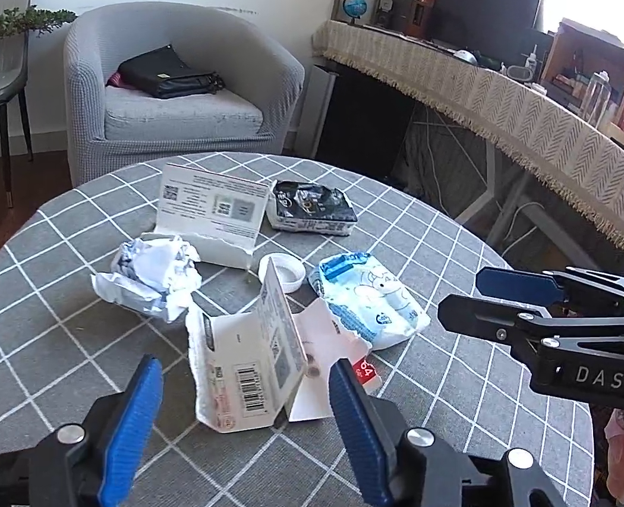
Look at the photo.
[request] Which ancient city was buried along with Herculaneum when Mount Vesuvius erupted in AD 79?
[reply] Pompeii was buried in that eruption of Mount Vesuvius.
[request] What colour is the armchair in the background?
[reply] Light grey
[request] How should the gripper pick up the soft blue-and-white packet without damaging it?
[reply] Grip it gently, without squeezing hard
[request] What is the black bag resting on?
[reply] Armchair
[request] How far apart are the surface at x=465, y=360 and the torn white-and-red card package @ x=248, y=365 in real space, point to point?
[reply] Roughly 15.4 cm
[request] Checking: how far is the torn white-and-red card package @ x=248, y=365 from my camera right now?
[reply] Roughly 18.9 cm
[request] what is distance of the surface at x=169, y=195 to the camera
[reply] Roughly 23.9 cm
